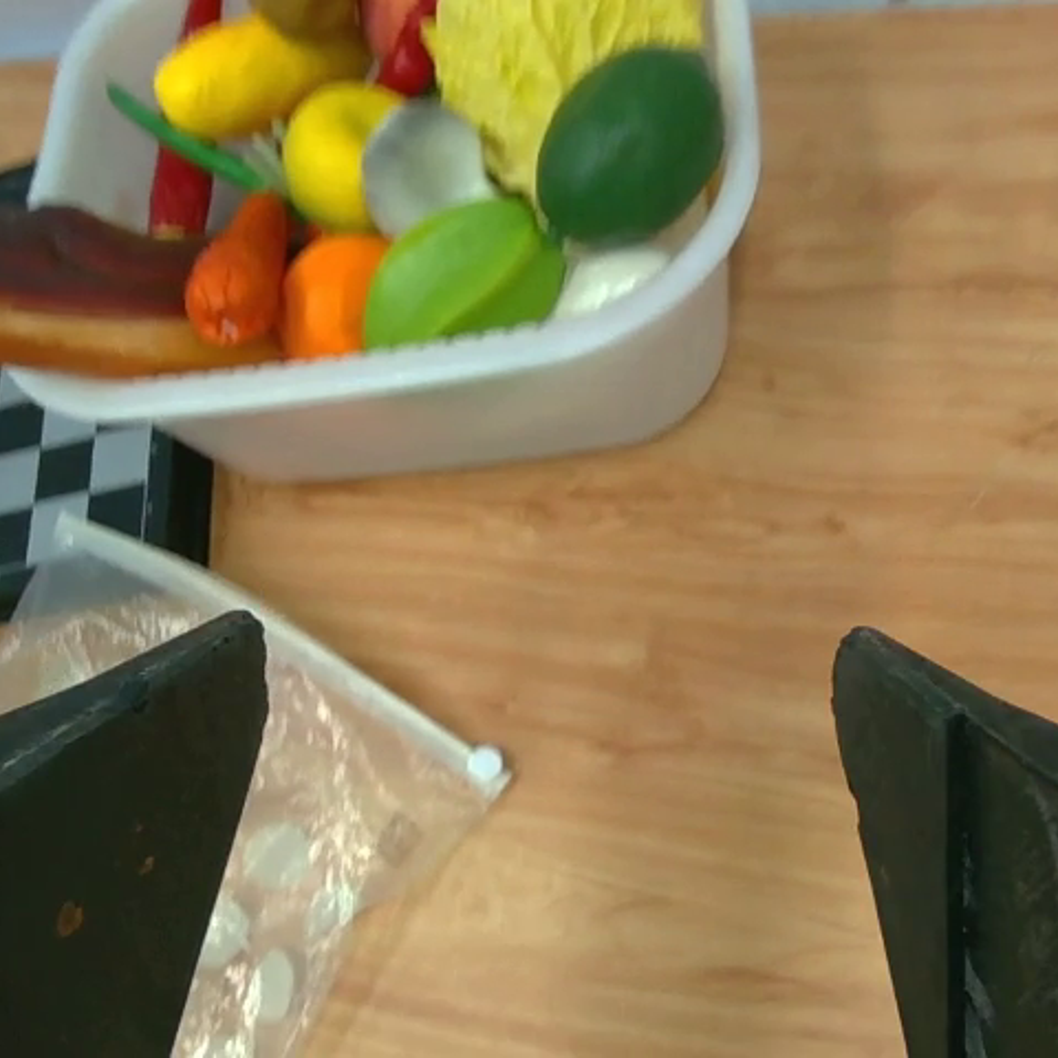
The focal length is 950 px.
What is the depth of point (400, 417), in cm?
41.8
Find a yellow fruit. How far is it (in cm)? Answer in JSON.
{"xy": [241, 71], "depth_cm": 46.6}
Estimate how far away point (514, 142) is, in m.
0.41
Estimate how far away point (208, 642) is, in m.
0.13
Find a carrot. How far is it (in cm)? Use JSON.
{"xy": [234, 285], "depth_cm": 39.0}
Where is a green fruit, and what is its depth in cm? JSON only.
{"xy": [631, 153], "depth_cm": 34.8}
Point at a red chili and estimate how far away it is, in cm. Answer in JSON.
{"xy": [404, 76], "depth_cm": 45.3}
